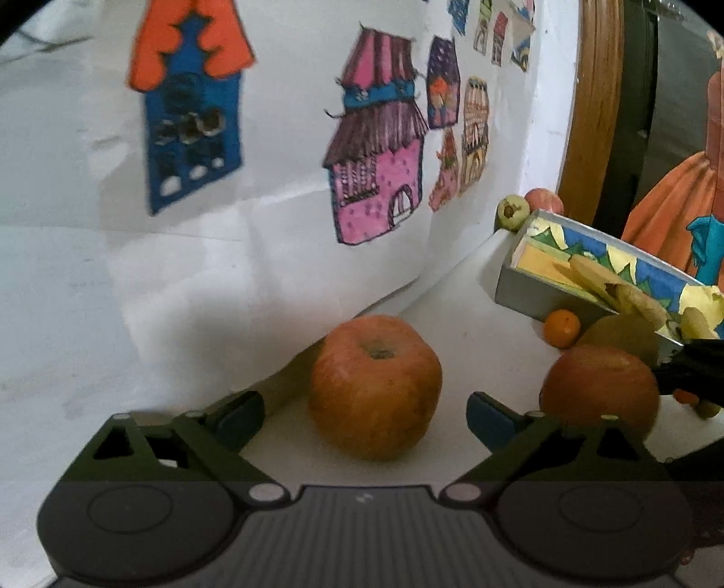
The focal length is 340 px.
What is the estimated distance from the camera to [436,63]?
153 mm

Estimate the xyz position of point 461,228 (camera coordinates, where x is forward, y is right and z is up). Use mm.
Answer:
(299, 91, 80)

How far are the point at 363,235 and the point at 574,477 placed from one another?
0.140 meters

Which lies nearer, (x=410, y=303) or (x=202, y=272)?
(x=202, y=272)

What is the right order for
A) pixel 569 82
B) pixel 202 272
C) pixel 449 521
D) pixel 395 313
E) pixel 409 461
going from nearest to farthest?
pixel 449 521
pixel 202 272
pixel 409 461
pixel 395 313
pixel 569 82

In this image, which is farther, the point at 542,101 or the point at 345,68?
the point at 542,101

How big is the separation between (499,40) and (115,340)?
1.197 feet

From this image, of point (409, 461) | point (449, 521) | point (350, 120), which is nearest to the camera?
point (449, 521)

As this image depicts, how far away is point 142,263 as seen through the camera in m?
0.085

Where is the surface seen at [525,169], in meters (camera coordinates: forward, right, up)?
(0.481, 0.270, 0.243)

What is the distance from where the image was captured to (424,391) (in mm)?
132

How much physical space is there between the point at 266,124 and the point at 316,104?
0.081 ft

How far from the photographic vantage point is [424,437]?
0.536 feet

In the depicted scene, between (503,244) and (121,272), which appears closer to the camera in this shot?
(121,272)

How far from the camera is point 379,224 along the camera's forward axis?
0.172 m

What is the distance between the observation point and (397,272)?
0.659ft

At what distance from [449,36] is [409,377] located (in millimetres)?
199

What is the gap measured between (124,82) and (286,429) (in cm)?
16.1

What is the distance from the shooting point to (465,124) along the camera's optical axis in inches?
8.55

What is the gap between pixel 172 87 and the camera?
0.067 m

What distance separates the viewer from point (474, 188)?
0.283 m

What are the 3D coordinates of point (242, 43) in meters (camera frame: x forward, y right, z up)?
(0.075, -0.039, 0.086)

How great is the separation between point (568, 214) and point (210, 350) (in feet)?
1.863
